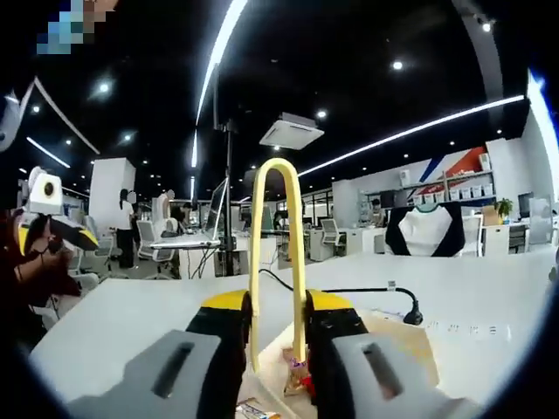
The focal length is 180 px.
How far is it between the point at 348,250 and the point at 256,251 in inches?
135.22

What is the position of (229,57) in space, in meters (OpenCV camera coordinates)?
(-0.605, -1.905, 1.670)

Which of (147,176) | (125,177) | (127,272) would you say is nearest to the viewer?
(127,272)

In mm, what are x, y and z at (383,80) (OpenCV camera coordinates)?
(1550, -1881, 1879)

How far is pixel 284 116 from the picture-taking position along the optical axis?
2.693 m

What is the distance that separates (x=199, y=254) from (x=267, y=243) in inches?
29.71

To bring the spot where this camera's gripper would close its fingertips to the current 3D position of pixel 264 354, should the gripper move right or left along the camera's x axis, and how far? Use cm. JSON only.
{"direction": "left", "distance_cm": 2.7}

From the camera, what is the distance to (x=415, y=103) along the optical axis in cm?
213.6

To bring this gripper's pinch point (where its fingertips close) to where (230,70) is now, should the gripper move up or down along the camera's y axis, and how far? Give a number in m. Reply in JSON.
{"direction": "up", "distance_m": 1.928}

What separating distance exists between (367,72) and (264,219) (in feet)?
7.998

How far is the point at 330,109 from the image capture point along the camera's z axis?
2827 millimetres

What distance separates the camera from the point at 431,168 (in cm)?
351.9

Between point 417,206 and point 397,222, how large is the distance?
14.8 centimetres

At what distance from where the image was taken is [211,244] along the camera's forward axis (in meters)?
0.617

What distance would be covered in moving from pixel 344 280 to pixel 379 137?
4.164m

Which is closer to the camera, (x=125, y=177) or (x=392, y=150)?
(x=125, y=177)

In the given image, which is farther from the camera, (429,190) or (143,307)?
(429,190)

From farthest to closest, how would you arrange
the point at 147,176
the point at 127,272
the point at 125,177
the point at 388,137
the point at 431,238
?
the point at 147,176, the point at 125,177, the point at 388,137, the point at 127,272, the point at 431,238

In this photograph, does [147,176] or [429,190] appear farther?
[147,176]

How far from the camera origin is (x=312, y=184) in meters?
5.809

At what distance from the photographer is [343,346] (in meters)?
0.048

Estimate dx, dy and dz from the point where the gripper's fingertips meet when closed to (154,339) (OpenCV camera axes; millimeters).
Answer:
(-201, 146, 53)

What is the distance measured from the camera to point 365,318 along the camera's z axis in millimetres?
222

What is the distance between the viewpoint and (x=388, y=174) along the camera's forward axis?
4.671 m

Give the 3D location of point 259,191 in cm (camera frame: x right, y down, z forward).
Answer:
(-0.9, -0.9, 9.4)

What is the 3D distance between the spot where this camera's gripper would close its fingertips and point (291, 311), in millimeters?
256

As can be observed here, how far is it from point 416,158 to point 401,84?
9.723ft
